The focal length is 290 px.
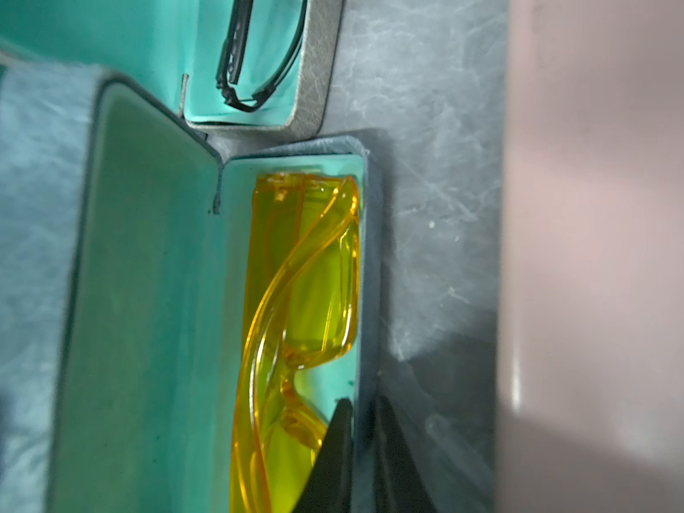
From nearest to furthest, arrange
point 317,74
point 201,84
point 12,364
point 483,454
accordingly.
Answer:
point 12,364 → point 483,454 → point 317,74 → point 201,84

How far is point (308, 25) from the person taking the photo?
0.310ft

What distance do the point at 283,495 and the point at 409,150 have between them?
0.094 meters

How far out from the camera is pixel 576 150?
50mm

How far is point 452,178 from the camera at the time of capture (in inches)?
3.44

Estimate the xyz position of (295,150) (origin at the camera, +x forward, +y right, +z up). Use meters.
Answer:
(0.102, -0.016, 0.035)

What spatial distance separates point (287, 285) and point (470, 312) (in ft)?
0.192

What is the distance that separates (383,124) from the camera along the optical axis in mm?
99

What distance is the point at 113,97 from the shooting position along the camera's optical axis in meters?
0.066

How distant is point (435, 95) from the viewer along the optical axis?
0.296ft

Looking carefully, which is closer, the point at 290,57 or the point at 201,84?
the point at 290,57

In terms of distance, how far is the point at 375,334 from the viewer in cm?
9.5

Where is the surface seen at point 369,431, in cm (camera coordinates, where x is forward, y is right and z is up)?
(9.1, 0.9, -5.1)

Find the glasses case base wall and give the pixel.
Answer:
[370,265]

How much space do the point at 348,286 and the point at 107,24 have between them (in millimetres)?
127

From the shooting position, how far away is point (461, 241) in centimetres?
8.6

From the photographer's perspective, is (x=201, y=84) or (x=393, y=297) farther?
(x=201, y=84)

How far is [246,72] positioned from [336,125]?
0.145 feet
